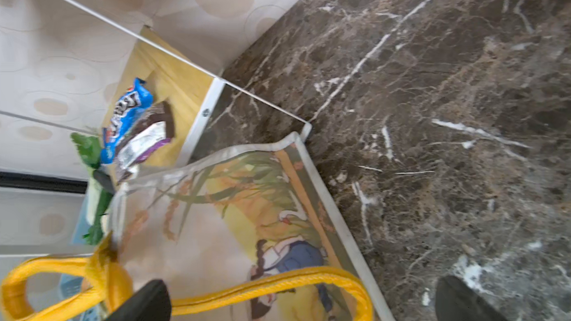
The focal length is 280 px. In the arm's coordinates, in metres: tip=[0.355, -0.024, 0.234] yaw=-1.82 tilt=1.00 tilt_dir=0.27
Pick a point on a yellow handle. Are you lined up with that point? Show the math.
Yellow handle: at (104, 273)
Spot straight below the gripper: (445, 260)
Gap right in the image: about -0.200 m
Gap up in the image: about -0.004 m
Image right, in the arm's axes = (cos(yaw), sin(yaw)) = (cos(-1.82), sin(-1.82)) = (-0.247, -0.969)
Image up, in the arm's axes = (-sin(yaw), cos(yaw)) = (0.969, -0.247)
Move = gap right * image right + gap up * image up = -0.200 * (-0.247, -0.969) + (-0.004) * (0.969, -0.247) = (0.046, 0.195) m
Target = tip + move = (0.355, -0.024) + (0.046, 0.195) = (0.401, 0.171) m
Distance to move = sqrt(0.046^2 + 0.195^2) = 0.200 m
Lined up (within 0.02 m)? 0.200 >= 0.02, so no
